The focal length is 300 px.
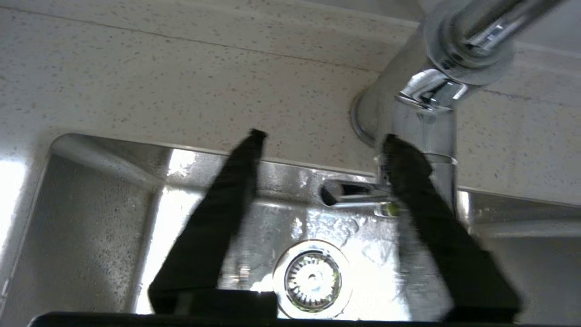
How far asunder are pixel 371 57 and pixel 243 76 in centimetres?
10.9

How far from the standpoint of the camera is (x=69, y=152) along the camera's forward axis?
0.229m

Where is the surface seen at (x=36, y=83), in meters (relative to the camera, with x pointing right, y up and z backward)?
(-0.192, 0.064, -0.219)

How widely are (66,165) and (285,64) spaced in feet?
0.632

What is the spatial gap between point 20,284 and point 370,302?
382 millimetres

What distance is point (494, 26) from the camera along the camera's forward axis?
0.113 metres

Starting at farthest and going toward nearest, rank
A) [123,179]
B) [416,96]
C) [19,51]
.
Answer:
[123,179], [19,51], [416,96]

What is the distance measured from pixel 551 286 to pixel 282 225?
12.52 inches

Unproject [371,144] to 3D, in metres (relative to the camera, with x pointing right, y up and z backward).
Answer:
(0.063, 0.020, -0.234)

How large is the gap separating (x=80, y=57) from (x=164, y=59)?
0.064 metres

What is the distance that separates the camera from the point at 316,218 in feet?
1.411

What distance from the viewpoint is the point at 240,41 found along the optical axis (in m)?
0.235

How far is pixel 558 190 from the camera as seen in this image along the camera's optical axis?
0.806ft

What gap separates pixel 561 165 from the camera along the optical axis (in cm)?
24.8

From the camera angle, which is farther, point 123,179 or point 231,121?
point 123,179

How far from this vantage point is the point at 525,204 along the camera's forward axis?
0.862 feet

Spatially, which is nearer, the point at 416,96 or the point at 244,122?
the point at 416,96

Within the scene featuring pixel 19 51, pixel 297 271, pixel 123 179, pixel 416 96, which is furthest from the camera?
pixel 297 271

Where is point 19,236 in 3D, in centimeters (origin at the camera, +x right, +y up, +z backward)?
(-19.5, -4.8, -20.9)

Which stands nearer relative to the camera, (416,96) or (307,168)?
(416,96)

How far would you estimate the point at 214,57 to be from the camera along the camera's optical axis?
9.21 inches

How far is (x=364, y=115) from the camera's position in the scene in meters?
0.218

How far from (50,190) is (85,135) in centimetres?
5.3
